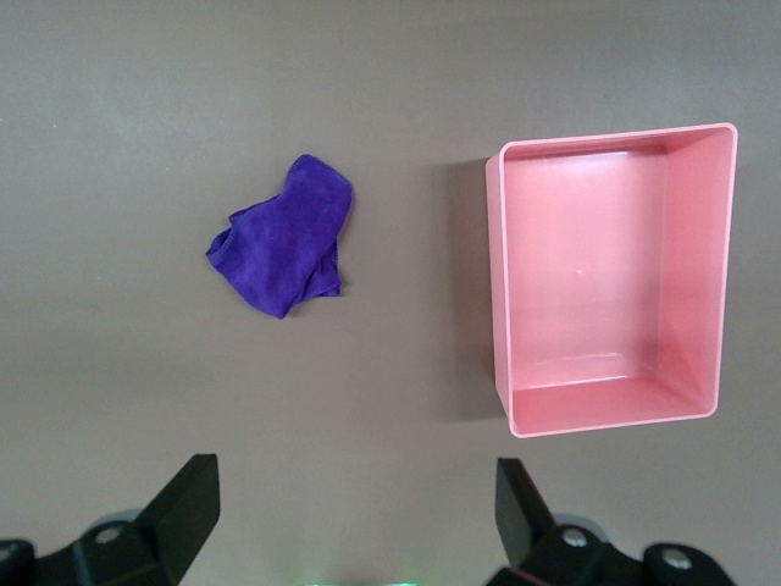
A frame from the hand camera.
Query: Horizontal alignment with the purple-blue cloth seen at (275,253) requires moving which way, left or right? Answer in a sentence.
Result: To reach the purple-blue cloth seen at (275,253), the hand has to go left.
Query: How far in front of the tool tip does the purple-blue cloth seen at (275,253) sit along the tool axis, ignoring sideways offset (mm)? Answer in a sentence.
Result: Looking down the gripper's axis, the fingertips are behind the purple-blue cloth seen at (275,253) by 384 mm.
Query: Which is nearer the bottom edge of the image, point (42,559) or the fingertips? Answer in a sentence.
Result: Point (42,559) is closer to the bottom edge than the fingertips.
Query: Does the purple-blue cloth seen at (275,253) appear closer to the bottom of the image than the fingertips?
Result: No.
